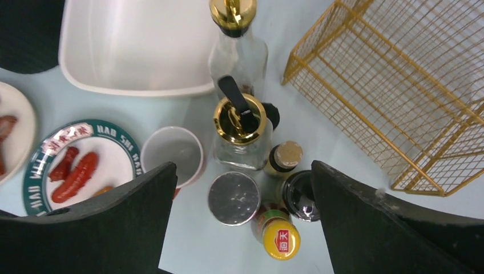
Using the camera's axis convention (x right, y down, z forward), give the vector in meters that goes from the gripper's fingertips to the red sausage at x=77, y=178.
=> [-0.264, 0.047, 0.238]
Along the camera's axes (x right, y down, z forward), how many meters is the spice jar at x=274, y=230 from the gripper's fingertips in x, in y, and in z? Make each value positive if it lies on that axis's positive side of the fingertips.
=> [0.028, 0.064, 0.066]
